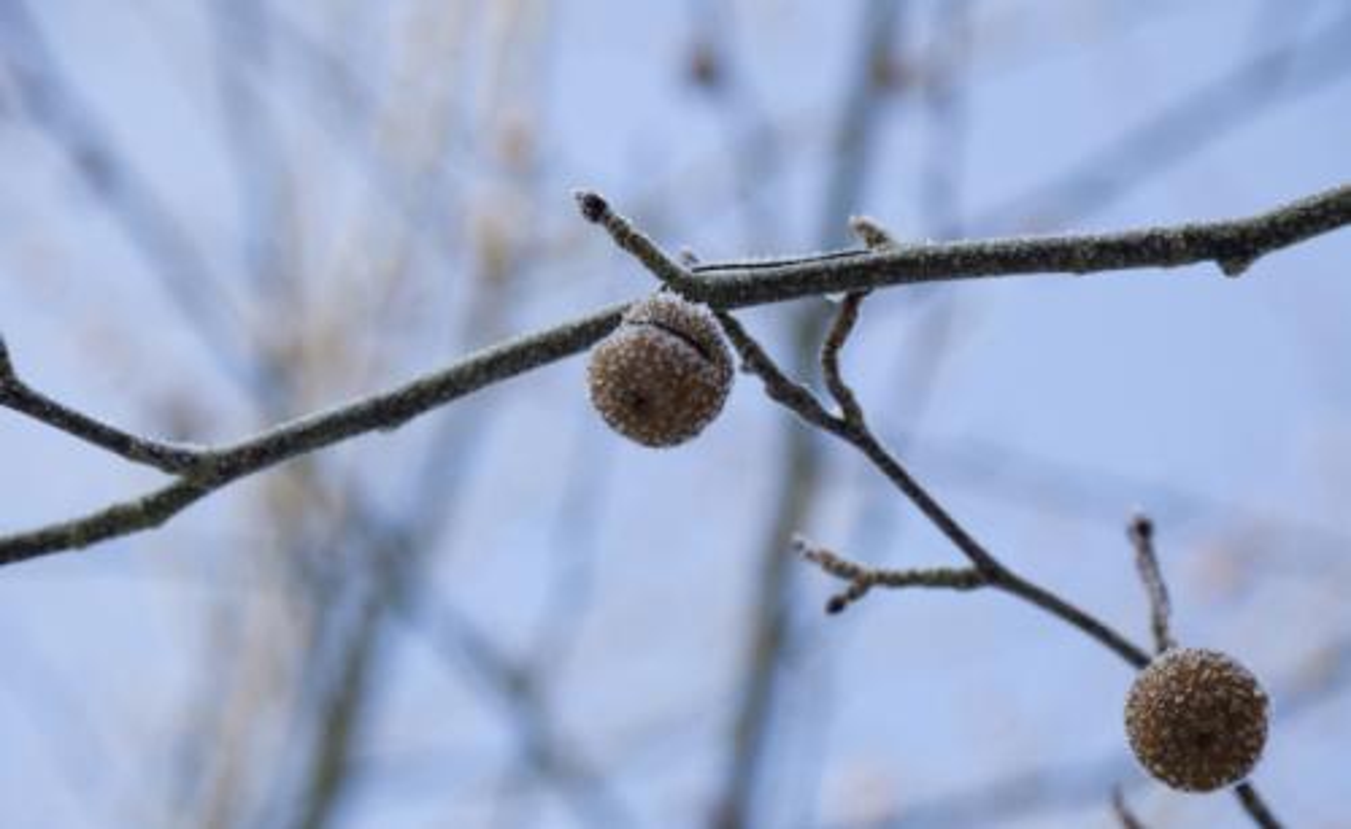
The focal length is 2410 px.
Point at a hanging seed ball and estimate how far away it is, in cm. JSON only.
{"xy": [660, 371], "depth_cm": 37.3}
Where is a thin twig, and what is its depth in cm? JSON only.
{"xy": [884, 576], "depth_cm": 41.1}
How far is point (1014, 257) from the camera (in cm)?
33.8
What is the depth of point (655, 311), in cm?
36.9
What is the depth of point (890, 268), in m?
0.345
